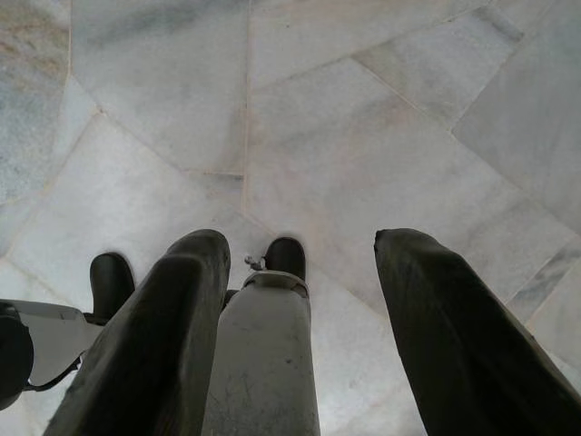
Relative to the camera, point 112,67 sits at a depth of 632mm.
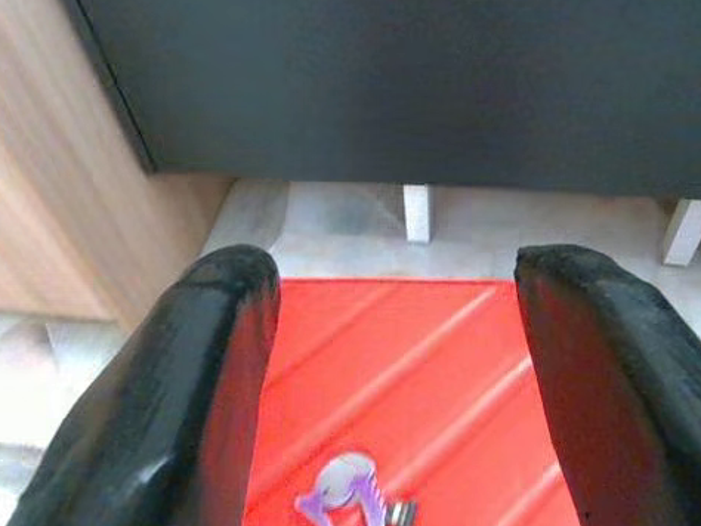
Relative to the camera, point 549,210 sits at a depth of 980mm.
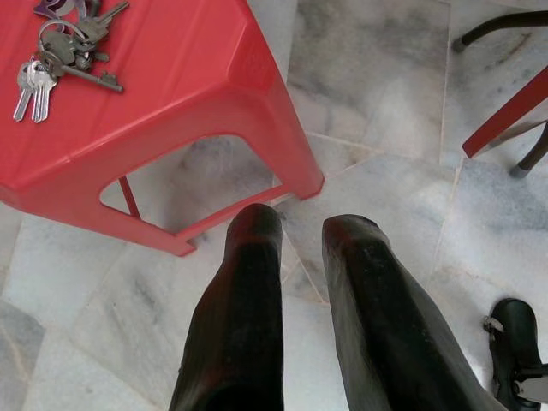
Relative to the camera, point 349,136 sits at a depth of 676mm.
